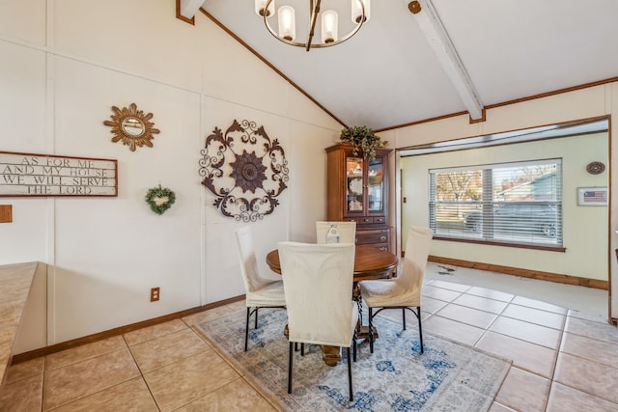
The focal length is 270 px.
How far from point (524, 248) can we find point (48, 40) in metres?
6.13

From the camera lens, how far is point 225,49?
3043 millimetres

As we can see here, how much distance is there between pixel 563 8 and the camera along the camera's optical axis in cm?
210

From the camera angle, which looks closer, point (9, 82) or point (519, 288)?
point (9, 82)

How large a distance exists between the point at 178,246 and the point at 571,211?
5.21 metres

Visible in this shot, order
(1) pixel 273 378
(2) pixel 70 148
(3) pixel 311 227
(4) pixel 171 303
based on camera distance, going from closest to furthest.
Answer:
(1) pixel 273 378, (2) pixel 70 148, (4) pixel 171 303, (3) pixel 311 227

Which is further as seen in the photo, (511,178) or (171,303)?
(511,178)

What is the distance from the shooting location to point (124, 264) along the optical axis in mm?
2447

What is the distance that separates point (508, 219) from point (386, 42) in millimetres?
3550

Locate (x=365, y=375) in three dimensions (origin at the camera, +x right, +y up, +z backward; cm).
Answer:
(38, -116, -187)

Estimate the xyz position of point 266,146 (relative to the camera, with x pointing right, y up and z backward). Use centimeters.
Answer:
(-53, 73, -335)

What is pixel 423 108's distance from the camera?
3562 mm

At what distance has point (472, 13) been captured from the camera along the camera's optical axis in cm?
228

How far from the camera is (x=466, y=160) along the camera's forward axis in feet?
15.8

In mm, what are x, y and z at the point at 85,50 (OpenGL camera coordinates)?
(-1836, 1277, -2248)

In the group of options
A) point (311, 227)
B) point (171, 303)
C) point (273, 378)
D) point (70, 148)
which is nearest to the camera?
point (273, 378)

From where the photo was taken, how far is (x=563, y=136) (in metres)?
3.92

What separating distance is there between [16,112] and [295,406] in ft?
9.17

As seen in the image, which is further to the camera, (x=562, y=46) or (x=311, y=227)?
(x=311, y=227)

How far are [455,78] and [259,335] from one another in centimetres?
314

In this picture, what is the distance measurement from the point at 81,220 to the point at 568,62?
4470 millimetres

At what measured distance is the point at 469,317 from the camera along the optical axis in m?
2.78

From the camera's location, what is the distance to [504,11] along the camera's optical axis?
221 centimetres
